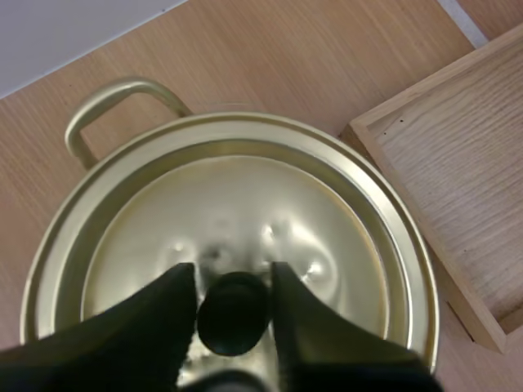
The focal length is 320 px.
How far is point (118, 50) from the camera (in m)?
0.233
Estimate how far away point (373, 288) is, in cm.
13.8
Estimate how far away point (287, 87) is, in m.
0.229
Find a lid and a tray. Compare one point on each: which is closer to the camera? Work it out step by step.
Lid: pixel (225, 192), depth: about 14.5 cm
Tray: pixel (444, 140), depth: about 21.5 cm
Comparison: 14.5 < 21.5
Answer: lid
